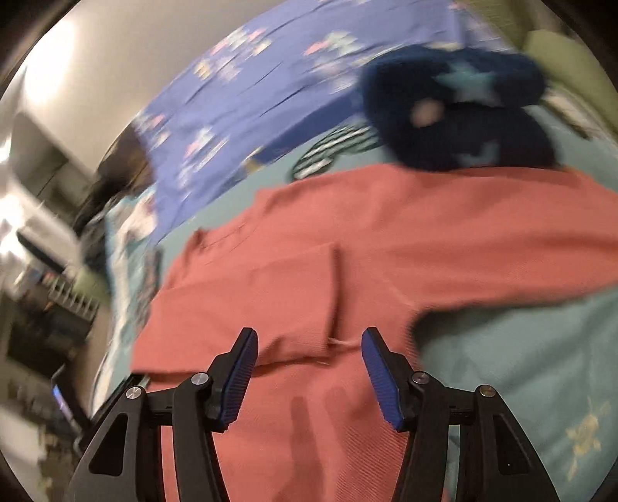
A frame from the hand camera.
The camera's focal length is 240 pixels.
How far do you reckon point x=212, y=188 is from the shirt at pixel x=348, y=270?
About 55.6 centimeters

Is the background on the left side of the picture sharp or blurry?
The background on the left is blurry.

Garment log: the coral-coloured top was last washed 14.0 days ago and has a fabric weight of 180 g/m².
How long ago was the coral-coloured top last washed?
14.0 days ago

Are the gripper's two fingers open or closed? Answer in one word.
Open

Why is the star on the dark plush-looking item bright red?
The star isn't bright red; it is a muted blue-teal colour.

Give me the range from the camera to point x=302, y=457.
About 11.3 centimeters

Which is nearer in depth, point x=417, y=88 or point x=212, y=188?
Point x=417, y=88

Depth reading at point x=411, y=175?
About 17.2 centimeters

